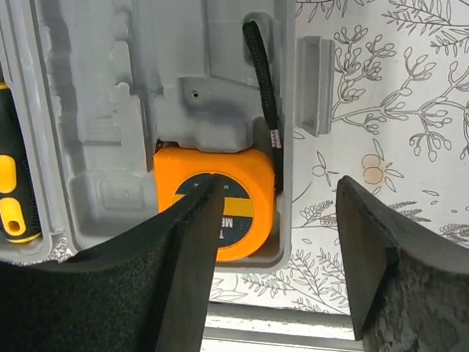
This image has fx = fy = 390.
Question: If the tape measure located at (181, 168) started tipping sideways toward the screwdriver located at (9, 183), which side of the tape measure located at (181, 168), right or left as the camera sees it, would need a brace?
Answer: Left.

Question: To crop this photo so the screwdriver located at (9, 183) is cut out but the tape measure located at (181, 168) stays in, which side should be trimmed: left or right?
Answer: Left.

